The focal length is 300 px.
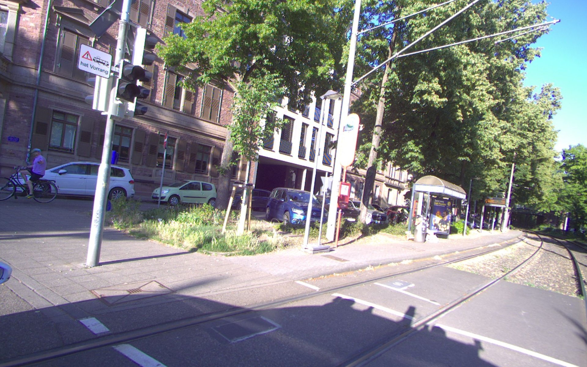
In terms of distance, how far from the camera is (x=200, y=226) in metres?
7.91

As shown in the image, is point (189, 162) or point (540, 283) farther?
point (189, 162)

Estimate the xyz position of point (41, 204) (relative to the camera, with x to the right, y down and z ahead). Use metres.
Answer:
(-7.89, 0.38, 9.41)

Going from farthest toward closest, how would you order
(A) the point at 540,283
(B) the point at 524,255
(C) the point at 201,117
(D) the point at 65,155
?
(C) the point at 201,117
(B) the point at 524,255
(D) the point at 65,155
(A) the point at 540,283

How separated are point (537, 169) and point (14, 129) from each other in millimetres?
53572

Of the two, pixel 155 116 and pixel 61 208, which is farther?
pixel 155 116

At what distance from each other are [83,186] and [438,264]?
1404 centimetres

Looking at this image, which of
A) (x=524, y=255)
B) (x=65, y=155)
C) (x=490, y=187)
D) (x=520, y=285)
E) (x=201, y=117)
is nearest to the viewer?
(x=520, y=285)

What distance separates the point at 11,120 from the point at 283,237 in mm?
14780

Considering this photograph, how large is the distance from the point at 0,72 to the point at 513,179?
53.6m

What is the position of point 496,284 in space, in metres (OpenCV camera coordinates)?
(4.87, 2.15, 7.29)

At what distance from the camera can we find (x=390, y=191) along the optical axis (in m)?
45.3

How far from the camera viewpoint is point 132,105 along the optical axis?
4697 millimetres

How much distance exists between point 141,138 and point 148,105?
1501cm

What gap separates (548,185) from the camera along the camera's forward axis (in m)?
40.1

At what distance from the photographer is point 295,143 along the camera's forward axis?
2811 centimetres

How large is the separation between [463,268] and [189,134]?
57.4ft

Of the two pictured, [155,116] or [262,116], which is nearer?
[262,116]

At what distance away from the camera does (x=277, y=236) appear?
7.82 m

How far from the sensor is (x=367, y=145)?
15843 mm

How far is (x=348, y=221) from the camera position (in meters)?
12.1

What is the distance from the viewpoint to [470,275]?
804cm

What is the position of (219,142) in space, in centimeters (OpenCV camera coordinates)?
(-554, -350, 2205)
